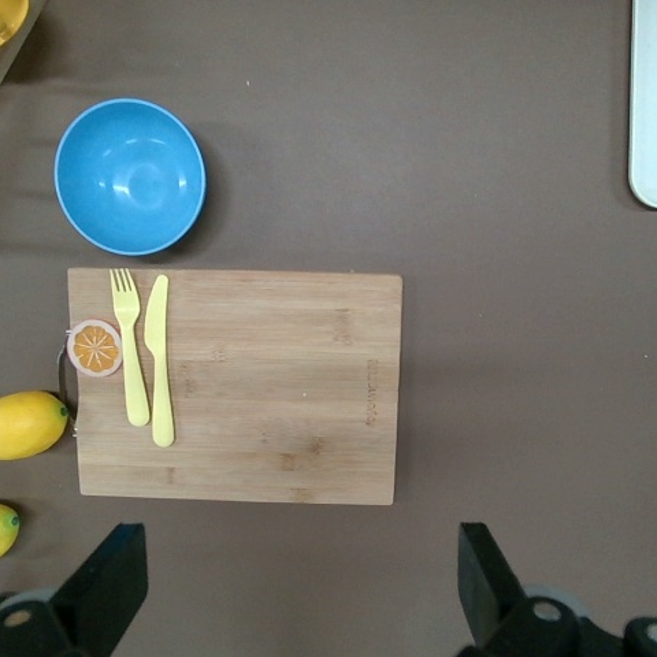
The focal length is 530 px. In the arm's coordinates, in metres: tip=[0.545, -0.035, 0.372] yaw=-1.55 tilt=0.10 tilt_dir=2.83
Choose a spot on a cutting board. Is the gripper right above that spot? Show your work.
Cutting board: at (285, 356)
Where the gripper would land: (338, 332)
Offset right in the image ≈ -0.053 m
Offset up in the image ≈ -0.024 m
Image right, in the arm's axes = (cos(yaw), sin(yaw)) = (cos(-1.55), sin(-1.55)) = (0.021, -1.000)
Image up, in the arm's axes = (-sin(yaw), cos(yaw)) = (1.000, 0.021)
Move = offset right · image right + offset up · image up = -0.053 · (0.021, -1.000) + (-0.024) · (1.000, 0.021) = (-0.025, 0.052) m
New position = tip + move = (0.545, -0.035) + (-0.025, 0.052) = (0.520, 0.017) m
Distance to move = √((-0.025)² + 0.052²) = 0.058 m
Lined up (within 0.02 m)? 0.058 ≥ 0.02, so no
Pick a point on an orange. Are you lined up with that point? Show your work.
Orange: at (93, 341)
Where the gripper would land: (338, 332)
Offset right in the image ≈ -0.243 m
Offset up in the image ≈ -0.006 m
Image right, in the arm's axes = (cos(yaw), sin(yaw)) = (cos(-1.55), sin(-1.55)) = (0.021, -1.000)
Image up, in the arm's axes = (-sin(yaw), cos(yaw)) = (1.000, 0.021)
Move = offset right · image right + offset up · image up = -0.243 · (0.021, -1.000) + (-0.006) · (1.000, 0.021) = (-0.011, 0.243) m
New position = tip + move = (0.545, -0.035) + (-0.011, 0.243) = (0.534, 0.208) m
Distance to move = √((-0.011)² + 0.243²) = 0.243 m
Lined up (within 0.02 m)? 0.243 ≥ 0.02, so no
